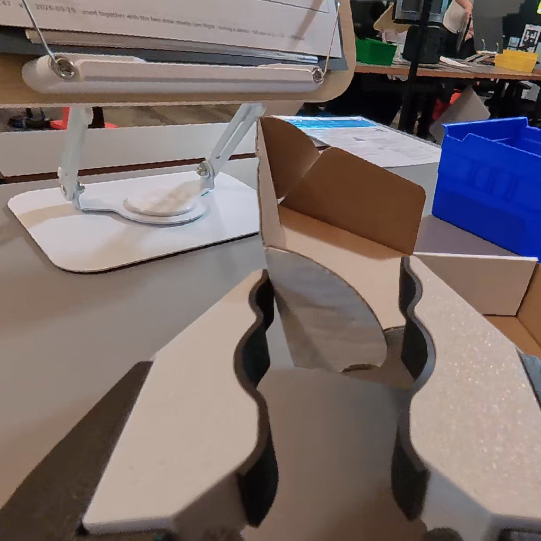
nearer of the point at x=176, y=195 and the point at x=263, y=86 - the point at x=263, y=86
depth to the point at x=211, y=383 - 88 mm
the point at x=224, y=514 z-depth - 66 mm
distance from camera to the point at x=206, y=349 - 98 mm
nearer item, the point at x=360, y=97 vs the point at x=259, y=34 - the point at x=259, y=34
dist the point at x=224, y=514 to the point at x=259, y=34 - 354 mm
